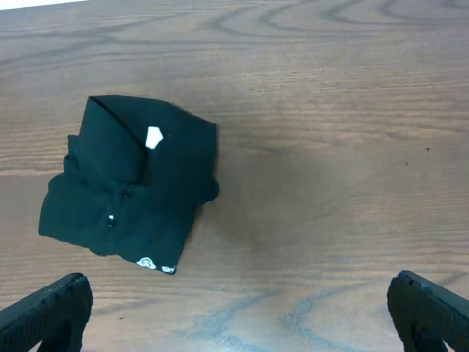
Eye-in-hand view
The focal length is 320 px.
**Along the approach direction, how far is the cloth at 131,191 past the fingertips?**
0.254 meters.

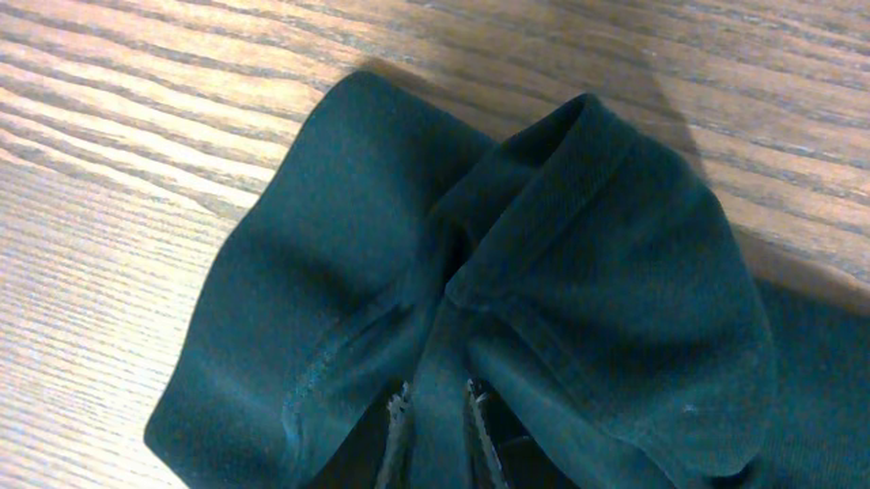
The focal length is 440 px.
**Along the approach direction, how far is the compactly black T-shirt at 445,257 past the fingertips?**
0.059 meters.

